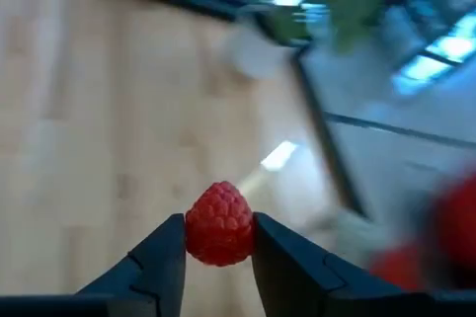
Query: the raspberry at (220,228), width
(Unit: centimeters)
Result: 2.1
